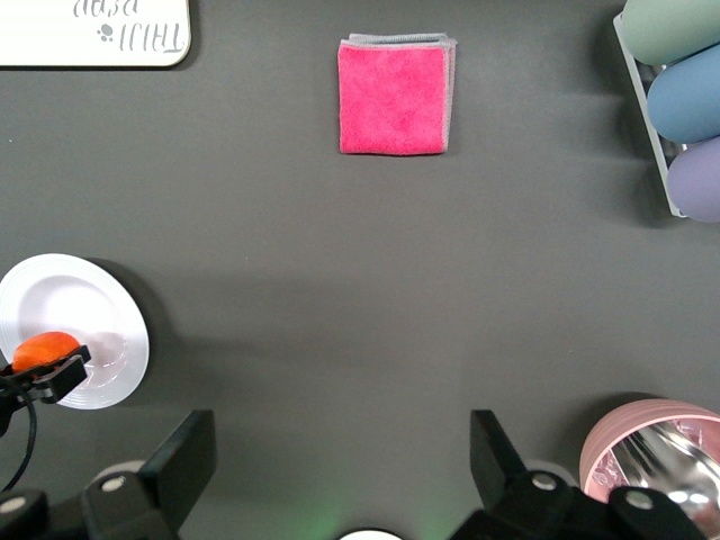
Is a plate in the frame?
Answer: yes
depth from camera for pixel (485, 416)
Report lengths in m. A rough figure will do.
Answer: 0.14 m, roughly.
